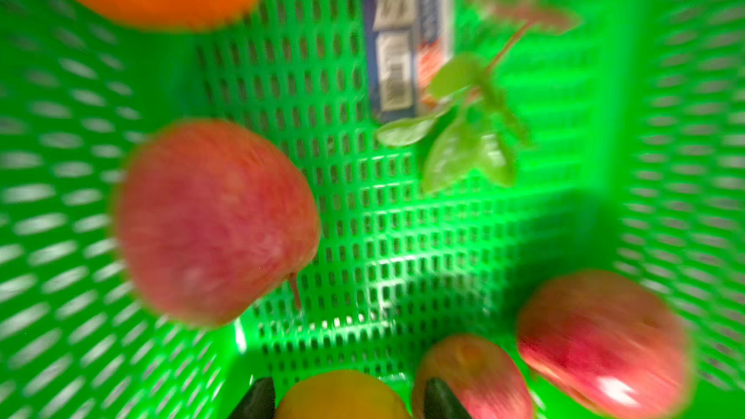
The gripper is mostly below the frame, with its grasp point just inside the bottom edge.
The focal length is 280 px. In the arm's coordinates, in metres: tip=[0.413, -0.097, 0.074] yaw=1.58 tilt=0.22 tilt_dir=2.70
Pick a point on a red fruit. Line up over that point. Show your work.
Red fruit: pixel (602, 335)
Where the gripper would land: (339, 308)
Error right in the image ~ 0.103 m
Error up in the image ~ 0.006 m (measured in the arm's xy plane; from this camera angle, the point appears below the landing spot)
Image right, in the arm's axes = (cos(yaw), sin(yaw)) = (cos(1.58), sin(1.58)) = (-0.009, 1.000)
Image up, in the arm's axes = (-sin(yaw), cos(yaw)) = (-1.000, -0.009)
Move = error right * image right + error up * image up = 0.103 * (-0.009, 1.000) + 0.006 * (-1.000, -0.009) = (-0.007, 0.103) m
New position = tip + move = (0.413, -0.097) + (-0.007, 0.103) = (0.406, 0.006) m
Distance to move = sqrt((-0.007)**2 + 0.103**2) = 0.103 m
Lined up before moving (within 0.02 m)? 0.103 >= 0.02, so no
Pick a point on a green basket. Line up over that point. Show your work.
Green basket: pixel (95, 393)
Where the gripper would land: (339, 308)
Error right in the image ~ -0.075 m
Error up in the image ~ 0.010 m (measured in the arm's xy plane; from this camera angle, the point appears below the landing spot)
Image right, in the arm's axes = (cos(yaw), sin(yaw)) = (cos(1.58), sin(1.58)) = (-0.009, 1.000)
Image up, in the arm's axes = (-sin(yaw), cos(yaw)) = (-1.000, -0.009)
Move = error right * image right + error up * image up = -0.075 * (-0.009, 1.000) + 0.010 * (-1.000, -0.009) = (-0.009, -0.075) m
New position = tip + move = (0.413, -0.097) + (-0.009, -0.075) = (0.404, -0.172) m
Distance to move = sqrt((-0.009)**2 + (-0.075)**2) = 0.076 m
Lined up before moving (within 0.02 m)? 0.076 >= 0.02, so no
